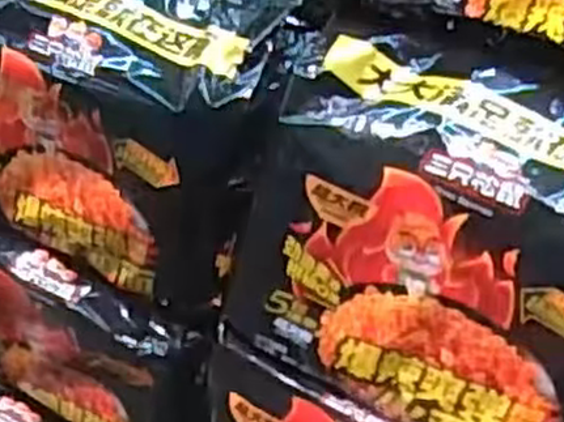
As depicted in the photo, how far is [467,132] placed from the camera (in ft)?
1.476

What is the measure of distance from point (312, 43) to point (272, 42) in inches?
0.78

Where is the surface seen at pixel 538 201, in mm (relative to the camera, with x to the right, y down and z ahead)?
(112, -4, 435)

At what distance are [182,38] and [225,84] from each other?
4.3cm

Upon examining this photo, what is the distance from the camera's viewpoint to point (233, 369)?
524 millimetres

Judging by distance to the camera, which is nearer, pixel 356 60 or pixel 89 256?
pixel 356 60

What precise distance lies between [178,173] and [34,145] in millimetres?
98

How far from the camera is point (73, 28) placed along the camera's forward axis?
1.620 ft

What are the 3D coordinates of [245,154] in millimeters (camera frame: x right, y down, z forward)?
(-19, -29, 484)

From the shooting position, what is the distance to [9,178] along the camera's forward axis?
1.809 feet

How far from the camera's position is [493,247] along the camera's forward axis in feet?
1.446

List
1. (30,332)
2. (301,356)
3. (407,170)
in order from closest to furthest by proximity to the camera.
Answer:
(407,170), (301,356), (30,332)

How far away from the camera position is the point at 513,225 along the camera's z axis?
1.432ft

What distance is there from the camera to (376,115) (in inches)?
18.07

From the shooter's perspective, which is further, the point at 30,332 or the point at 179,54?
the point at 30,332

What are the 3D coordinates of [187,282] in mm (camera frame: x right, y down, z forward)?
(-53, 41, 532)

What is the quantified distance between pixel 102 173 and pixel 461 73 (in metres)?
0.194

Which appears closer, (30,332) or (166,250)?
(166,250)

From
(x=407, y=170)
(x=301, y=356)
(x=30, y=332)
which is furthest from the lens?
(x=30, y=332)

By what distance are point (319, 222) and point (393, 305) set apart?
54 millimetres

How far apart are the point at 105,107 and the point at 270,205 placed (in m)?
0.100

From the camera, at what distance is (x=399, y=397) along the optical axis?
492mm

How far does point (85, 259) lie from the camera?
0.562 meters
